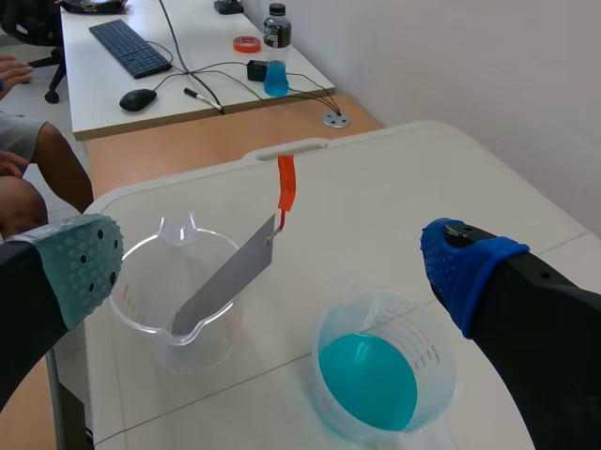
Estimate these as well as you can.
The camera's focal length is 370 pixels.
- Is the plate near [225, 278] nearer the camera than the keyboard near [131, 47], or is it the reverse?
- the plate
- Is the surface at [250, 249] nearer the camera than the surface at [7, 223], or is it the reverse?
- the surface at [250, 249]
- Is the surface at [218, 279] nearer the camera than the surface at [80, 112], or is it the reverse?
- the surface at [218, 279]
